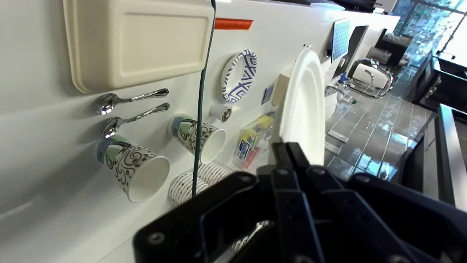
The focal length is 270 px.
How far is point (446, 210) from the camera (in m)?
0.099
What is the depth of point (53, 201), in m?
0.435
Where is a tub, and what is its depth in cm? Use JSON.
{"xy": [138, 40], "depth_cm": 34.3}
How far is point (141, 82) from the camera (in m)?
0.379
